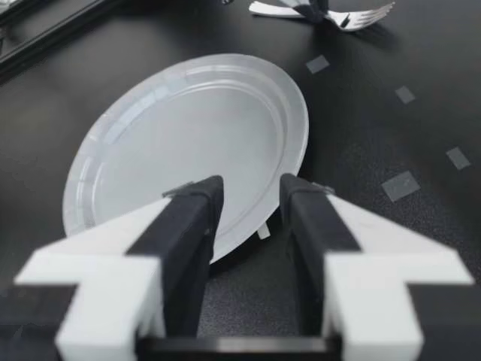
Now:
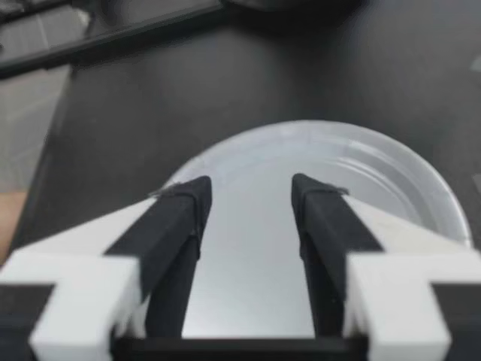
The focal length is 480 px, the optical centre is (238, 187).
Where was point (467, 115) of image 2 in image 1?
[296, 23]
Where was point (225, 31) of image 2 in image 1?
[112, 21]
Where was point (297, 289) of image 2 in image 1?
[191, 174]
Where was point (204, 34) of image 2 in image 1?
[95, 29]
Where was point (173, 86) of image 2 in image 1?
[77, 73]
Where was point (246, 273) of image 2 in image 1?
[152, 177]
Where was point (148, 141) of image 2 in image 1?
[64, 117]
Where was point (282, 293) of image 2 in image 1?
[180, 180]
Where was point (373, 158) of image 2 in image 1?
[232, 71]
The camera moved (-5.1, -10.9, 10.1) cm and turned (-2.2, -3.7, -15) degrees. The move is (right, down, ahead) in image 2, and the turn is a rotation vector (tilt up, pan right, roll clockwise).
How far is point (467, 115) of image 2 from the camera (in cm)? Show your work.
Match in image 1: (296, 23)
Lens distortion: small
With the camera's turn undone = (296, 23) rotated by (2.2, 3.7, 15) degrees = (373, 25)
Parallax in x = 373 - 467 = -94 px
Pixels from centre = 373 - 238 = 135 px
Depth = (focal length * move right - pixels from centre * move ahead) / parallax = (480 * (-5.1) - 135 * 10.1) / (-94) = (-2448 - 1363.5) / (-94) = -3811.5 / (-94) = 40.5 cm
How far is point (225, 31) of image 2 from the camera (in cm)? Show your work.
Match in image 1: (112, 21)
Lens distortion: small
With the camera's turn undone = (112, 21) rotated by (2.2, 3.7, 15) degrees = (192, -21)
Parallax in y = -21 - 31 = -52 px
Pixels from centre = -21 - 187 = -208 px
Depth = (focal length * move down - pixels from centre * move ahead) / parallax = (480 * (-10.9) - (-208) * 10.1) / (-52) = (-5232 - (-2100.8)) / (-52) = -3131.2 / (-52) = 60.2 cm
